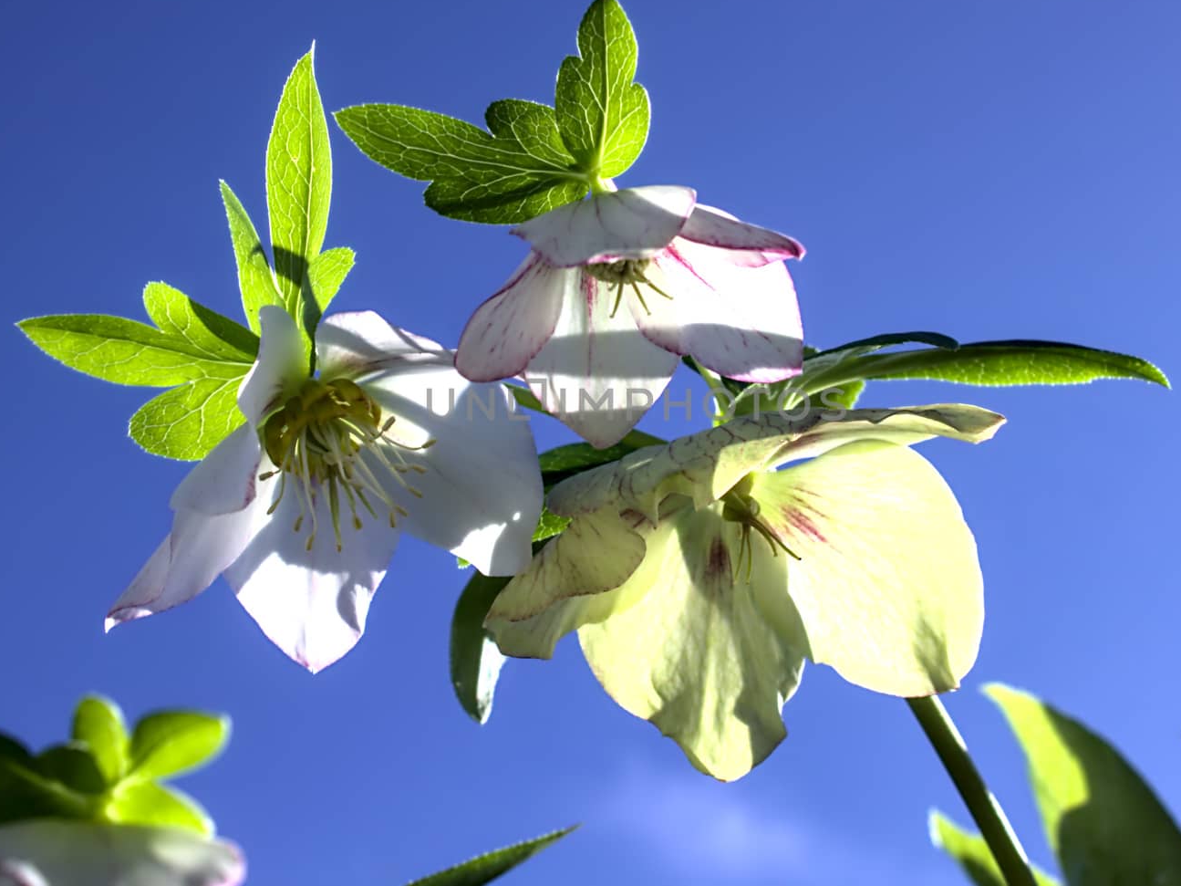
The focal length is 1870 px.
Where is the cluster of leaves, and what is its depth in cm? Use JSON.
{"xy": [202, 330], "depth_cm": 23.8}
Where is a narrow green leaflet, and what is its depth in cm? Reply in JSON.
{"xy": [1010, 365], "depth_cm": 26.6}
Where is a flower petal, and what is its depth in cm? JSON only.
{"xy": [698, 650], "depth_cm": 25.6}
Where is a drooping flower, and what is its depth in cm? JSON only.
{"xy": [757, 571], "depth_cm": 25.8}
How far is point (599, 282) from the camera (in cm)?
25.2
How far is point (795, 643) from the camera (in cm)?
25.6
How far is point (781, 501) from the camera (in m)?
0.26
